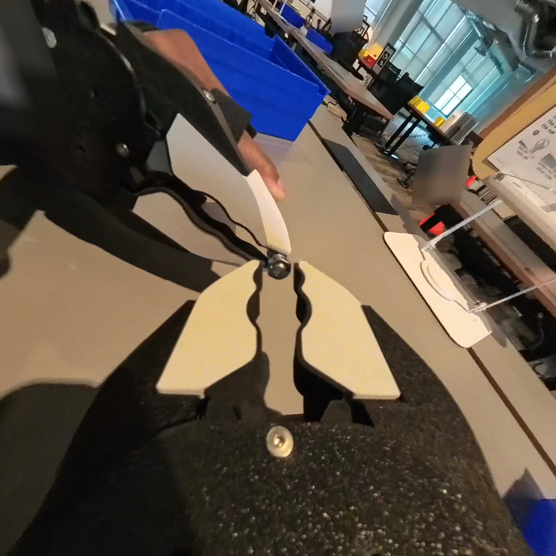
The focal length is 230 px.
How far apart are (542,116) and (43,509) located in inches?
24.38

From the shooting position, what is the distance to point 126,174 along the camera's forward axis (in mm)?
127

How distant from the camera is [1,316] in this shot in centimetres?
13.3

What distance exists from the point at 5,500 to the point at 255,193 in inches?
7.03

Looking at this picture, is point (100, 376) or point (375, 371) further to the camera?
point (100, 376)

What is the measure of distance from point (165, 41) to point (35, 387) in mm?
194

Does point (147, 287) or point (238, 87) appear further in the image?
point (238, 87)

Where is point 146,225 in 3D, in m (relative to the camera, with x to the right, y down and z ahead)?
(-0.082, -0.032, 0.145)

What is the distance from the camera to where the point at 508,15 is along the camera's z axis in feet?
14.60

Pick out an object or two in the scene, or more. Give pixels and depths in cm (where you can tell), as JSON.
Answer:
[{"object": "clear acrylic stand", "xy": [436, 289]}, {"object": "tan table", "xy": [331, 210], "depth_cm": 39.2}, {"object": "nut", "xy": [278, 269], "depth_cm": 14.0}]

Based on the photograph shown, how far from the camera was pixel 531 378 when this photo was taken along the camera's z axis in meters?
0.40

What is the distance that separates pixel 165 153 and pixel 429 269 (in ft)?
1.48

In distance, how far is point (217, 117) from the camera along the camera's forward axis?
0.346 ft

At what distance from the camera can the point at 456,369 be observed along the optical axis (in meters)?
0.31

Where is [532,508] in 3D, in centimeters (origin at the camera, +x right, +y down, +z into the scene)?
(26.3, 23.8, 24.1)

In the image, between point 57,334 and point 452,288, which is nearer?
point 57,334

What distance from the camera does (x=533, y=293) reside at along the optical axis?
1.16m

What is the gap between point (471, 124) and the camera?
3.07m
